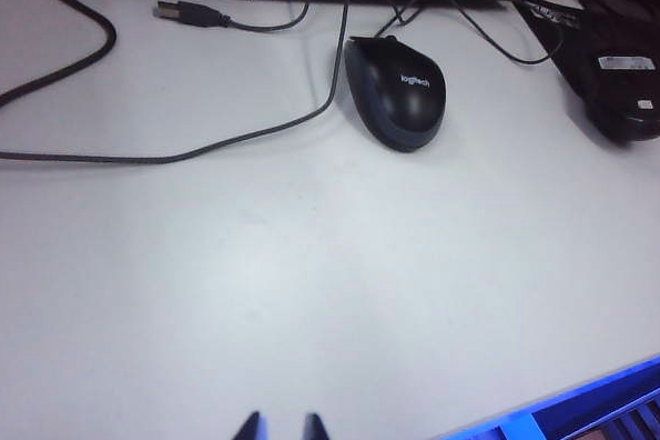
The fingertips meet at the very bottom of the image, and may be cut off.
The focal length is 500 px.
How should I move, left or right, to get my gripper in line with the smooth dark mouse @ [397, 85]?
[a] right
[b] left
a

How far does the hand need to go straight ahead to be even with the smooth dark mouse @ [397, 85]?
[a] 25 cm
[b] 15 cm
a

